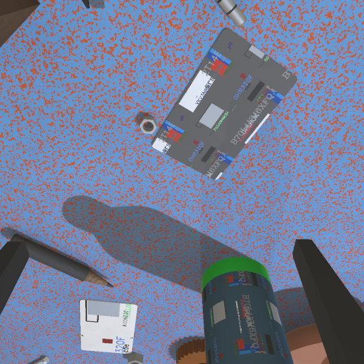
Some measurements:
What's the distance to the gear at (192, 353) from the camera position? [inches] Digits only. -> 13.4
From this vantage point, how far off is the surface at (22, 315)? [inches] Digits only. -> 12.8
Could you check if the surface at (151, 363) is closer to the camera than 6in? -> No
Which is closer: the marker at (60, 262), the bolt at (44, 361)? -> marker
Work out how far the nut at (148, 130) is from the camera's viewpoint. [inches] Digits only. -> 8.4
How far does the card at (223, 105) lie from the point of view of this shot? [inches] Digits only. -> 8.2
